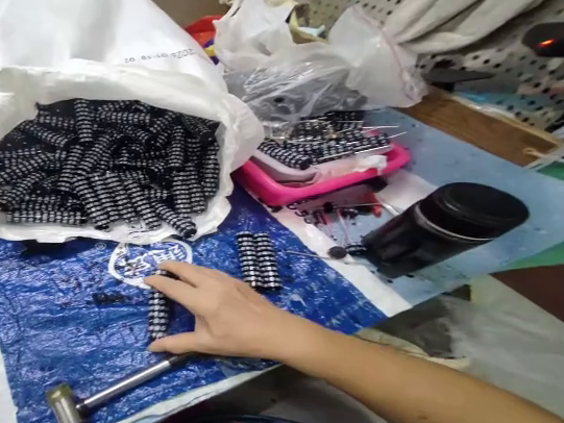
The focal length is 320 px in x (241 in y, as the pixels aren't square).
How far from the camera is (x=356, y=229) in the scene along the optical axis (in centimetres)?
55.0

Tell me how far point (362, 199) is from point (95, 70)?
0.456m

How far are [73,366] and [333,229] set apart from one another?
0.410 metres

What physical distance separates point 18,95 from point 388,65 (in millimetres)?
387

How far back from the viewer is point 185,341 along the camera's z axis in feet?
0.992

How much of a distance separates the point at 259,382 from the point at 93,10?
655mm

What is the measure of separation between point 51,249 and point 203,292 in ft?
0.741

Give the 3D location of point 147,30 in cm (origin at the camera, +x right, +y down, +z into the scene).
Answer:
(-16.9, -32.2, 41.0)

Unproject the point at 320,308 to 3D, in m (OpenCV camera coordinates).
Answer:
(0.039, 0.151, 0.431)

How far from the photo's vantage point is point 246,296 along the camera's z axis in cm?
32.8

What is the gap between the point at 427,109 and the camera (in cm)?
52.8

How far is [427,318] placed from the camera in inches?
25.49

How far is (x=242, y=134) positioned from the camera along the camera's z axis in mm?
368

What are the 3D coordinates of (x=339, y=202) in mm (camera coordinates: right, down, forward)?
(77, -18, 586)

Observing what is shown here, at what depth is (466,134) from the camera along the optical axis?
1.732ft

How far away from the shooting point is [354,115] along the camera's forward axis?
0.555 metres

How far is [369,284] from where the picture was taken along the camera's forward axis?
46.9 cm
